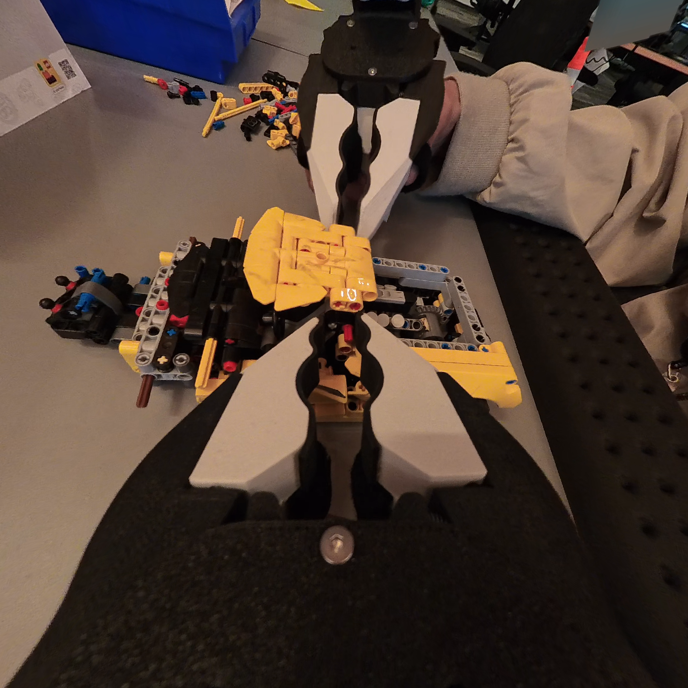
Q: How far does the surface at column 349, row 390 lie from the point of view of this shot?
A: 14.5 cm.
Q: the surface at column 324, row 113 or the surface at column 380, row 455 nearer to camera
A: The surface at column 380, row 455.
Q: Is the surface at column 245, row 312 farther from the camera than the surface at column 39, row 233, or is it the other way around?
A: The surface at column 39, row 233.
Q: what depth is the surface at column 270, row 287 at
A: 12.6 cm.
Q: Could you estimate how far the surface at column 663, row 514 is from the camera?
A: 16.2 cm.
